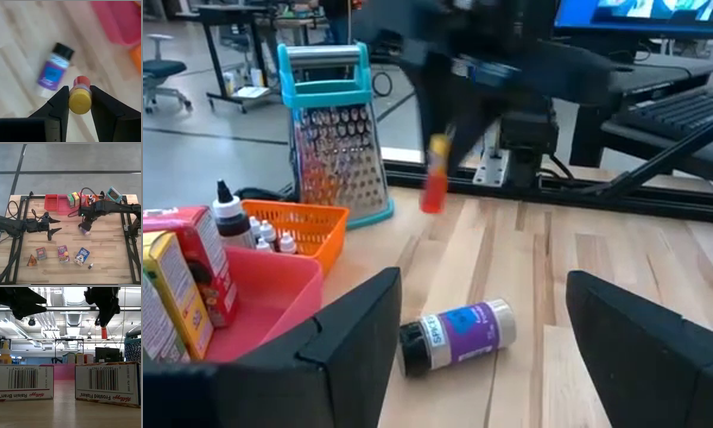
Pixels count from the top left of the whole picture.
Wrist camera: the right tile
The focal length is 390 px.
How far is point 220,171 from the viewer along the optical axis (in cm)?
277.5

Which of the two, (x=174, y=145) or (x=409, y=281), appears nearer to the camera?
(x=409, y=281)

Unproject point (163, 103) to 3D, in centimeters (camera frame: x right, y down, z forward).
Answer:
(-274.9, -114.0, 413.2)

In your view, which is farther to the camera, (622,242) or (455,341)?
(622,242)

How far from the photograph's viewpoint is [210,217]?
1.261 feet

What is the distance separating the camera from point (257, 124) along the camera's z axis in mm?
3638

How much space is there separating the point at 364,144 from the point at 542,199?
0.994 feet

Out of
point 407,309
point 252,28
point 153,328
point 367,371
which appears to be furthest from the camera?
point 252,28

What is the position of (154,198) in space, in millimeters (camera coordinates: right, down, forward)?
(-1675, -98, 2439)

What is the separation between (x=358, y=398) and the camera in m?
0.07

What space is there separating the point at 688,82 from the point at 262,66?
402.3cm

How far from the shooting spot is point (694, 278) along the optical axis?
0.46m

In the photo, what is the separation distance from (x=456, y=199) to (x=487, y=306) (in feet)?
1.02

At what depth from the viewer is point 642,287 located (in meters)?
0.45

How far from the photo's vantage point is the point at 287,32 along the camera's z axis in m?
4.33

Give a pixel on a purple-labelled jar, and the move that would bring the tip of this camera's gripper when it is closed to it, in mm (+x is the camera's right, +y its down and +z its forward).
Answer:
(456, 333), offset (9, 86, 232)

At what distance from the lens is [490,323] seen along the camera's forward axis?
351 millimetres

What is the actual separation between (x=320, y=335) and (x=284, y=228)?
498 millimetres
